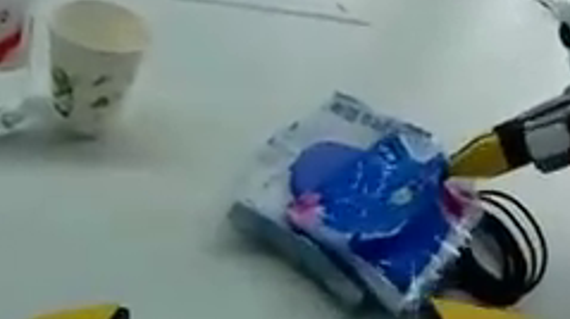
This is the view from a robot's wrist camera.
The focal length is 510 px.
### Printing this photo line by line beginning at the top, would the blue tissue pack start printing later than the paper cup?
yes

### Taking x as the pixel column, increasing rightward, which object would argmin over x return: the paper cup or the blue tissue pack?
the paper cup

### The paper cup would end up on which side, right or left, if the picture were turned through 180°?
right

